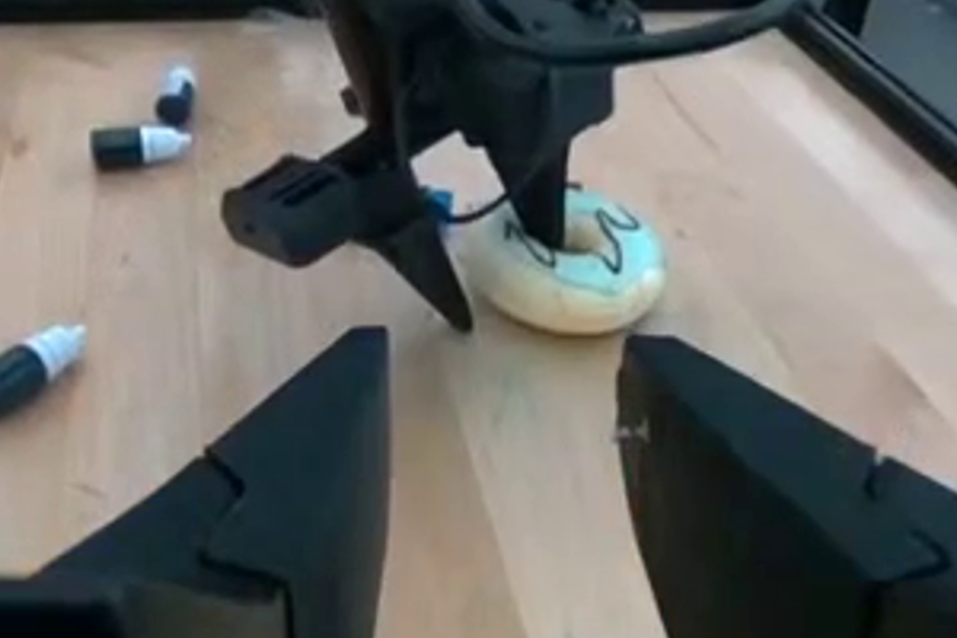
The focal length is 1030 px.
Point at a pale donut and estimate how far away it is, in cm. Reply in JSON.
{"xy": [575, 291], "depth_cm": 41.2}
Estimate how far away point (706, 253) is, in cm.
47.8
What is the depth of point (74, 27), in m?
0.642
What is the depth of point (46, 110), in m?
0.553
